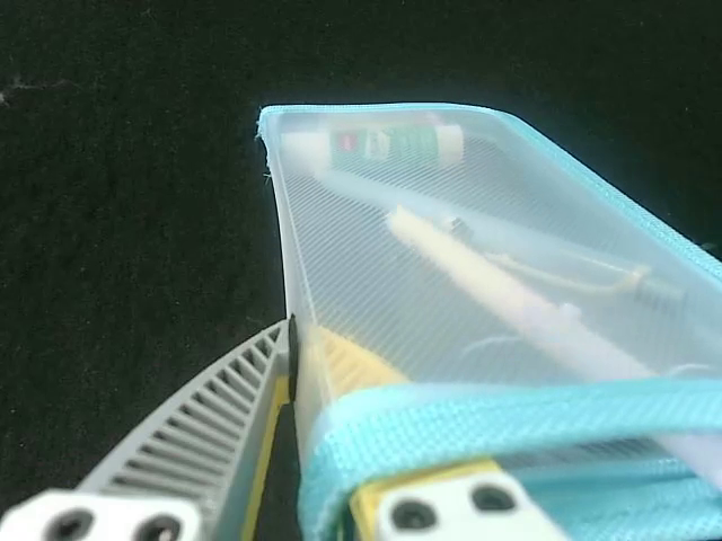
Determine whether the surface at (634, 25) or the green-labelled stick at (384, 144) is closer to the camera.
Looks like the green-labelled stick at (384, 144).
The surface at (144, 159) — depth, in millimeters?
268 millimeters or so.
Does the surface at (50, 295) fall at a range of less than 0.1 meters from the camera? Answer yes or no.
no
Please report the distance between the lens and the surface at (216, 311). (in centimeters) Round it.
Approximately 24 centimeters.
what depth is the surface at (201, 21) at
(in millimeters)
Somewhere near 300 millimeters.
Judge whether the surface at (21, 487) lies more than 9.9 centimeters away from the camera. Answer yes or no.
yes
